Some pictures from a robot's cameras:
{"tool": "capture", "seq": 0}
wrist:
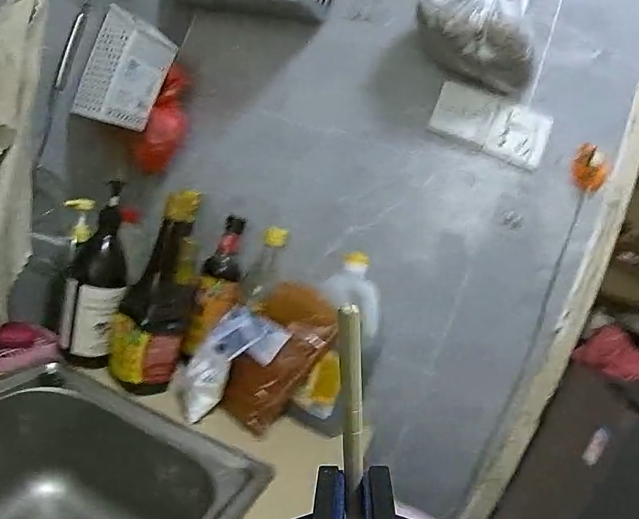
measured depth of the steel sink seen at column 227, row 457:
52.8 cm
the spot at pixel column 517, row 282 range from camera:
67.7 cm
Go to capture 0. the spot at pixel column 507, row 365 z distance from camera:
68.4 cm
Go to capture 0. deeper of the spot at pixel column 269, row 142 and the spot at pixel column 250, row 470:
the spot at pixel column 269, row 142
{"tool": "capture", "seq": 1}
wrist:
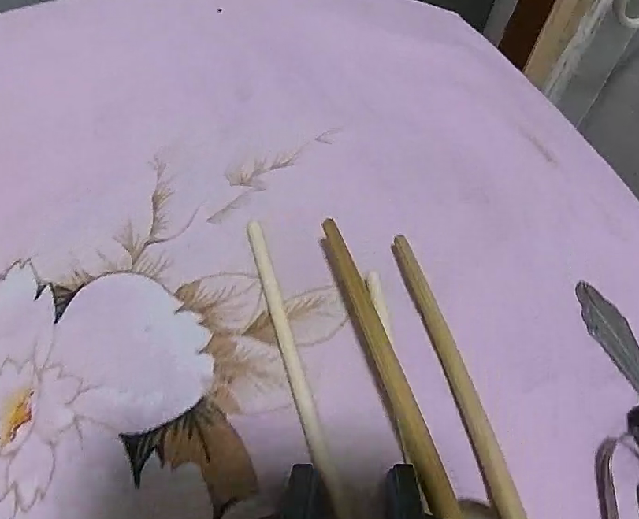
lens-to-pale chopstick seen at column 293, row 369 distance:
13.3 cm
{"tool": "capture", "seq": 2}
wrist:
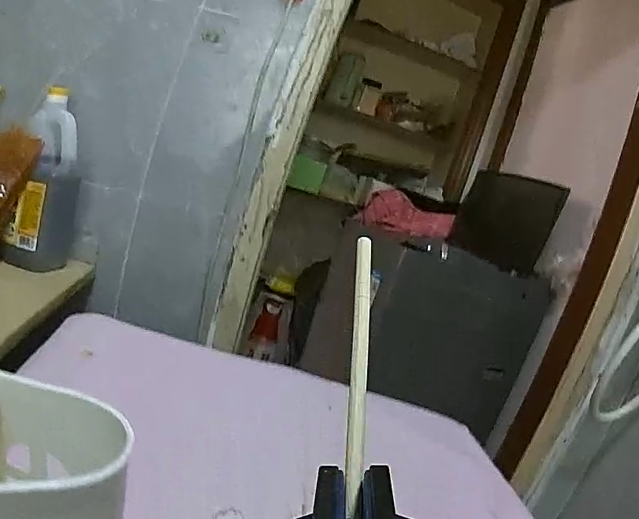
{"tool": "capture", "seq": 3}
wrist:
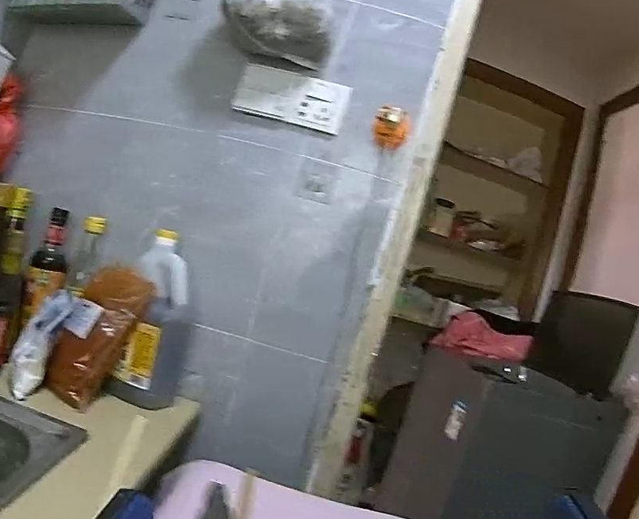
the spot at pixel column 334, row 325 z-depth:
74.5 cm
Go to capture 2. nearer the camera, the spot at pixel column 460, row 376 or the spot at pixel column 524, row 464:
the spot at pixel column 524, row 464
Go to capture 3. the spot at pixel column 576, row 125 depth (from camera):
196.7 cm
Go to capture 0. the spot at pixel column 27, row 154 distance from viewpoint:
50.6 cm
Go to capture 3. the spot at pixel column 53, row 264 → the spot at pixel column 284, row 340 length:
39.4 cm
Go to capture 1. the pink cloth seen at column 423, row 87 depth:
23.8 cm
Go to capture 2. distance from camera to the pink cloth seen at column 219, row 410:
40.1 cm
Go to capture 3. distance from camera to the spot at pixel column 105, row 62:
75.2 cm
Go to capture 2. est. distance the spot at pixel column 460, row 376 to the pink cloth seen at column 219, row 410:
99.5 cm
